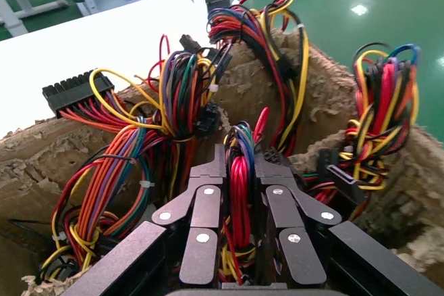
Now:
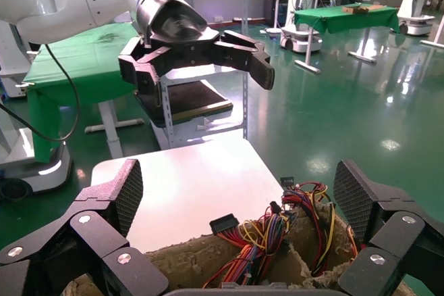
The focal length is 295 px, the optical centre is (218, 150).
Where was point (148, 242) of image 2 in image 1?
hidden
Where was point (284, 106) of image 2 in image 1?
out of view
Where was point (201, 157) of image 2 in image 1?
[121, 24]
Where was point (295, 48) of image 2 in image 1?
out of view
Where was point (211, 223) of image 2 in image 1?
[45, 92]
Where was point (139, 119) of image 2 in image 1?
[60, 0]
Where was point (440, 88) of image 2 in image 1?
out of view
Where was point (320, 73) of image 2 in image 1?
out of view
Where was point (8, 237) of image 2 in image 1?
out of view
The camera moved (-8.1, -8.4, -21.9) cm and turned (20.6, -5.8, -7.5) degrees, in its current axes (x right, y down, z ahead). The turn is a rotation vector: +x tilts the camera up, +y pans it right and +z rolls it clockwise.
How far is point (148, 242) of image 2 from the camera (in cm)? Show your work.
In image 1: hidden, so can't triangulate
Depth ~ 74.2 cm
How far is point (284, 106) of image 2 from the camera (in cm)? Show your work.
In image 1: out of view, so can't triangulate
Depth ~ 276.7 cm
